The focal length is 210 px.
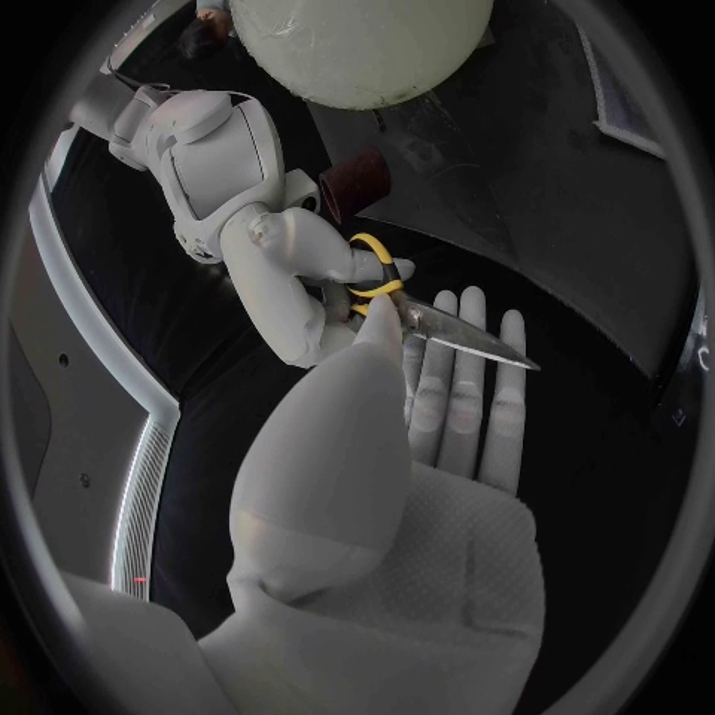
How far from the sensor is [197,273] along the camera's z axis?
893 millimetres

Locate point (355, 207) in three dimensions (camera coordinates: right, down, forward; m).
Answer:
(-0.008, -0.204, 0.306)

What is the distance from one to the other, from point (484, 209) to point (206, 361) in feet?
5.054

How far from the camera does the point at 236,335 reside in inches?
45.22

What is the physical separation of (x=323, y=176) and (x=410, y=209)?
152 millimetres

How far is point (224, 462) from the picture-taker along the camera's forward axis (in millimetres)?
671

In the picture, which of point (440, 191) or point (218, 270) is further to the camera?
point (218, 270)

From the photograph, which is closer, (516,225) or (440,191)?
(516,225)

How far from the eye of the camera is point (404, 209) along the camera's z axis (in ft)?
1.060

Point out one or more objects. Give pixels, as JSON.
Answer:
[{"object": "blades", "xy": [469, 335]}]

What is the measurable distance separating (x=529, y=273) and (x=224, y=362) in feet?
4.709

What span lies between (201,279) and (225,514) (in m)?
0.989

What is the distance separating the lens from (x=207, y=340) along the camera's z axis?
3.580 ft

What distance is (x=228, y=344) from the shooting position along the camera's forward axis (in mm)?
1154

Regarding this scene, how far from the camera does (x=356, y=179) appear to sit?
0.921ft

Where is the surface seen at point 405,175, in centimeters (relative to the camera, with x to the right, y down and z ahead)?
(7.2, -23.0, 26.2)

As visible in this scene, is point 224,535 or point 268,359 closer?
point 224,535

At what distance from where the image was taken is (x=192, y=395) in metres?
1.188
